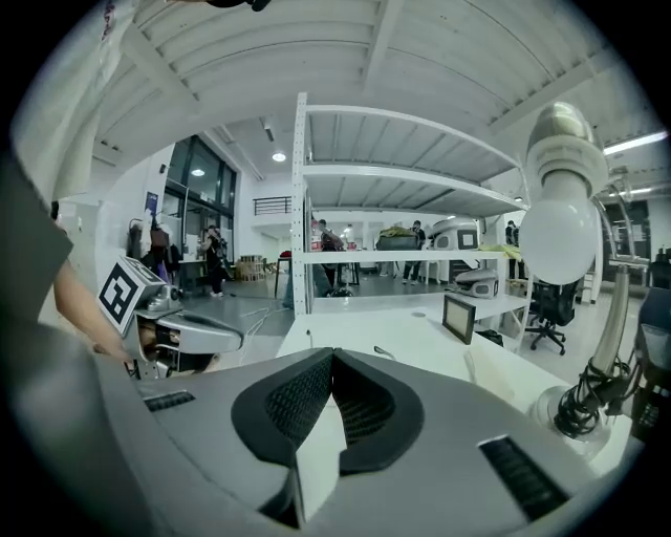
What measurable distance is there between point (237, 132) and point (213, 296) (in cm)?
468.2

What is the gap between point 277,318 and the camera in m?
1.81

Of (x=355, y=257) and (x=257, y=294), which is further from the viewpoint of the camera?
(x=257, y=294)

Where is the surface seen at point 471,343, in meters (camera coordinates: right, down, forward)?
(0.374, 0.212, 0.332)

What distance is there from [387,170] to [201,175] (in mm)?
5523

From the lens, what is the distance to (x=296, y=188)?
663 millimetres

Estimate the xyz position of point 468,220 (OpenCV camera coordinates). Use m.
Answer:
(0.982, -0.340, 0.947)

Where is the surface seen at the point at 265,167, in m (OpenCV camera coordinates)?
(-2.788, -3.993, 5.457)

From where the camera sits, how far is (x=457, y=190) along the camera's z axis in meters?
0.76

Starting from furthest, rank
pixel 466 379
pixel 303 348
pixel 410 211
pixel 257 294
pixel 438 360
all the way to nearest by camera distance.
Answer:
pixel 257 294, pixel 410 211, pixel 303 348, pixel 438 360, pixel 466 379

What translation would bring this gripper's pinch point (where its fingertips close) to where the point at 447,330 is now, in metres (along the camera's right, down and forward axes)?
(0.369, 0.155, 0.325)

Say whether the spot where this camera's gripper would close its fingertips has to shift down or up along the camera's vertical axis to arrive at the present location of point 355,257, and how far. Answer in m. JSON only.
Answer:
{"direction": "up", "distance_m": 0.094}

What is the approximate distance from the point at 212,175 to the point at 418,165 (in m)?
5.85

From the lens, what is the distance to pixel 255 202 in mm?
5686

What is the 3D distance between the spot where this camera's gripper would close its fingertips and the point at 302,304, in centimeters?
61.6

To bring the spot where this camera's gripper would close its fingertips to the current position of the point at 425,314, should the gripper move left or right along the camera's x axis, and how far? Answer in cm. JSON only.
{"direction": "right", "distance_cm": 38.0}

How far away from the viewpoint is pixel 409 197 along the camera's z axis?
1.05 meters

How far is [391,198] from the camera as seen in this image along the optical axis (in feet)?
3.56

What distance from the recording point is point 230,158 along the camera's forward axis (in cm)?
423.1

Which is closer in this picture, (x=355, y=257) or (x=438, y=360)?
(x=438, y=360)

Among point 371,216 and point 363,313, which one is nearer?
point 363,313

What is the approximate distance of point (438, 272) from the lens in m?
3.39

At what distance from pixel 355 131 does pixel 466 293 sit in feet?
5.19

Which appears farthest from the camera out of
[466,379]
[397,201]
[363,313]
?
[397,201]

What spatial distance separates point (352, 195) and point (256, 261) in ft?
14.34

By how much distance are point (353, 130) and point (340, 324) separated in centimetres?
113.9

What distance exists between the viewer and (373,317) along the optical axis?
613 mm
